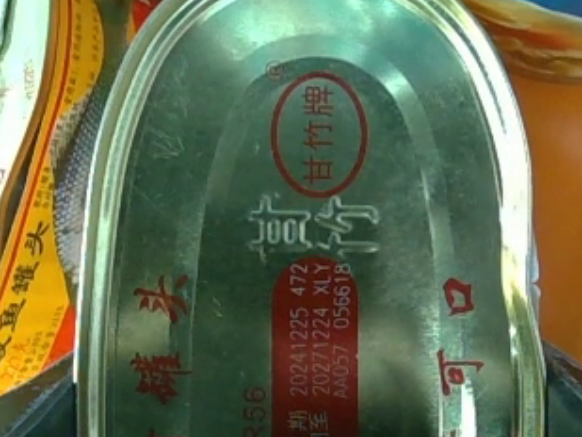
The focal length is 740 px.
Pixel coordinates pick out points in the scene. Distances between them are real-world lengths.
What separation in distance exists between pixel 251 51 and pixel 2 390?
10.5 cm

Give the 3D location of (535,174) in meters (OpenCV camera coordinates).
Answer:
(0.050, -0.009, 0.148)

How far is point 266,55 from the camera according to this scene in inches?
4.75

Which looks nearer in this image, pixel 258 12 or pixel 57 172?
pixel 258 12

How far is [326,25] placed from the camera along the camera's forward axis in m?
0.120

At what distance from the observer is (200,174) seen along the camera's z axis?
0.117m

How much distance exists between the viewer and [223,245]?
114mm

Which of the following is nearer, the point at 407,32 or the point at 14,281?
the point at 407,32

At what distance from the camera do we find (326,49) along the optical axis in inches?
4.70

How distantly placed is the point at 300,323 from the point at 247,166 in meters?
0.026

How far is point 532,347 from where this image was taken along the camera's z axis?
0.349ft

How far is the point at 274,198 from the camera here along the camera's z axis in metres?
0.116

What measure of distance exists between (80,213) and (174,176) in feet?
0.207

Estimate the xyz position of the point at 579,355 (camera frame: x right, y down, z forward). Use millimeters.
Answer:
(57, 27, 140)

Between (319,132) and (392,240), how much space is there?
0.021 m

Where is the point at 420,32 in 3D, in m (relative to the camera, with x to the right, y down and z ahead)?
(0.020, -0.029, 0.115)

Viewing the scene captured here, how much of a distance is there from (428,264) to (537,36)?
0.042 m

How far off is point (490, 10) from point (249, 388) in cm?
6.8

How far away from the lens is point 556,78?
142 millimetres

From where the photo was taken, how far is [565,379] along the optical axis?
0.109 meters
